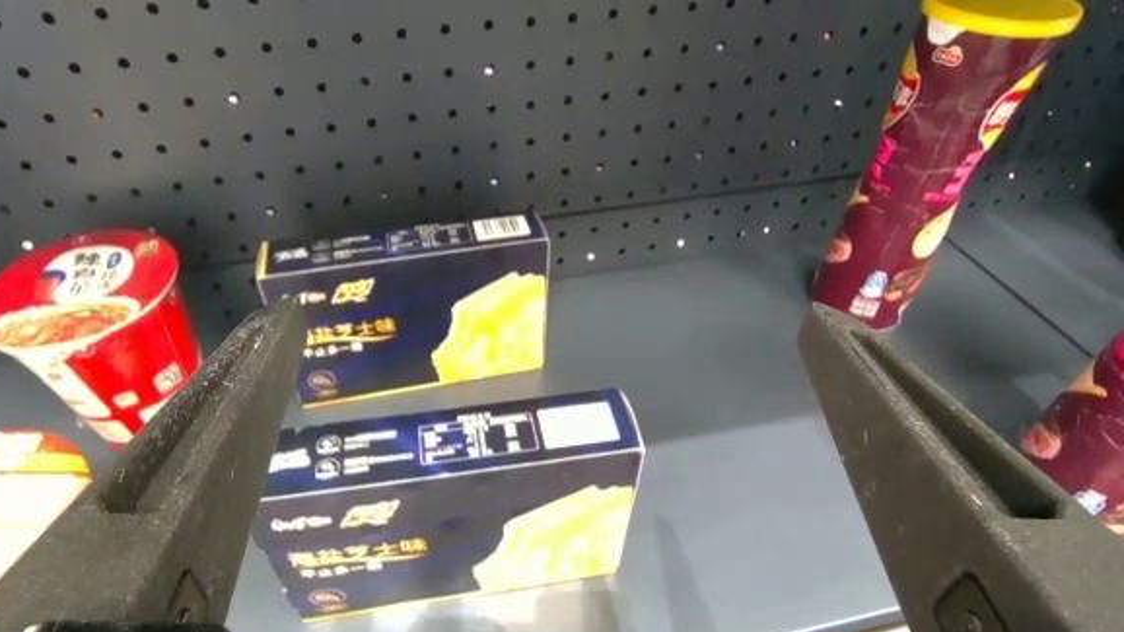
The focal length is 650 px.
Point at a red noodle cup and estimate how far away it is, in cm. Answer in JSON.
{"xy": [80, 310], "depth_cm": 31.5}
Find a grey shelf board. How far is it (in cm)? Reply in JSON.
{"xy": [749, 580], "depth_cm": 32.4}
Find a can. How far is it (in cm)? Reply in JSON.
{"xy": [1074, 438], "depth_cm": 30.0}
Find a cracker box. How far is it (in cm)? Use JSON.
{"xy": [434, 504], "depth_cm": 25.5}
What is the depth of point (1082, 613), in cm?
6.3
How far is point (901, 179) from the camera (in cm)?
37.9
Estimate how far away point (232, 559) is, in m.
0.088
